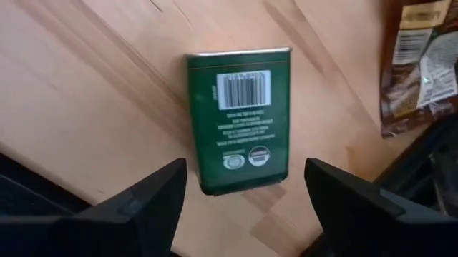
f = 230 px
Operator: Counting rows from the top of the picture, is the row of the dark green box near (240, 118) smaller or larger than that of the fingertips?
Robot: Smaller.
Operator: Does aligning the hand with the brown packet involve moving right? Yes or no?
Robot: Yes.
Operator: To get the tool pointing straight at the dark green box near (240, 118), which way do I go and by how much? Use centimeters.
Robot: Left by 0.5 centimeters, then up by 1.7 centimeters.
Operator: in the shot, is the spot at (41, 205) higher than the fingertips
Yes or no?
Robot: No.
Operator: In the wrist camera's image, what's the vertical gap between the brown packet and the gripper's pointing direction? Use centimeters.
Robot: Up by 4.0 centimeters.
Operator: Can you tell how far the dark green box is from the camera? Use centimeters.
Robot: 12.6 centimeters.
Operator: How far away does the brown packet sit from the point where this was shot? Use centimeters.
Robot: 16.9 centimeters.
